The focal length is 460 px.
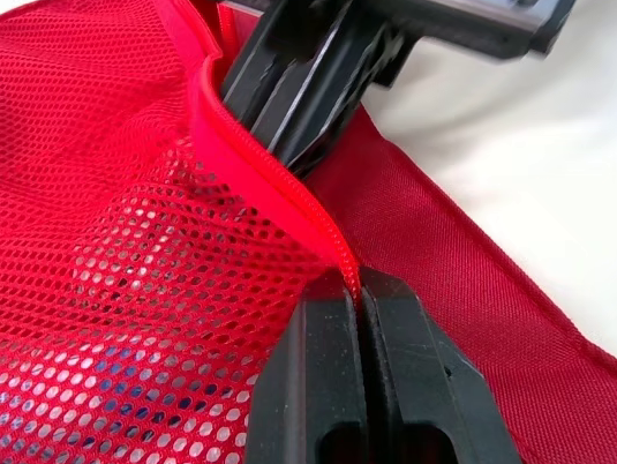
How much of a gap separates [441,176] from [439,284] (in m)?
0.038

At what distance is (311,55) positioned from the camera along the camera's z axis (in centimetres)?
12.7

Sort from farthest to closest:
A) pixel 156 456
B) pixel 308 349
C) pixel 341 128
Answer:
pixel 341 128 → pixel 156 456 → pixel 308 349

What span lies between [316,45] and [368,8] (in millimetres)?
17

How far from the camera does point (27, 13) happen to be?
0.229m

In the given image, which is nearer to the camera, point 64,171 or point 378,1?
point 378,1

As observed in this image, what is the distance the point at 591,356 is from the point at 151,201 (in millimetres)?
122

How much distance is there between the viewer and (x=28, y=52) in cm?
20.1

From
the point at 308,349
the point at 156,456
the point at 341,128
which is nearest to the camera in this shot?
the point at 308,349

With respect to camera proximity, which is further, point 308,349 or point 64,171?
point 64,171

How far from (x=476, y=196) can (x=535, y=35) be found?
0.048 metres

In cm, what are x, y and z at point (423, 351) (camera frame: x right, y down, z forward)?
(1.6, 1.7, 6.4)

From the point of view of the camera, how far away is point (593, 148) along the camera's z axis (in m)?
0.141

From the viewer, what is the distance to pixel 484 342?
114 millimetres

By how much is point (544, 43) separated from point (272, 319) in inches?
3.56

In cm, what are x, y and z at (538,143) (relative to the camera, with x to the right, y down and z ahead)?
(7.4, -2.8, 14.6)

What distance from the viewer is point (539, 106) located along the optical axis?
0.508 ft

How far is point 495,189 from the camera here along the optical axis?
0.452 ft

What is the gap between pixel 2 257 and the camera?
0.136 metres

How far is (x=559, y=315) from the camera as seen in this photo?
11.2 centimetres

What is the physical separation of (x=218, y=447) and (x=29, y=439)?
4.7 cm

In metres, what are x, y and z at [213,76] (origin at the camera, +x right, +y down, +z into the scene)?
(-0.028, -0.047, 0.138)
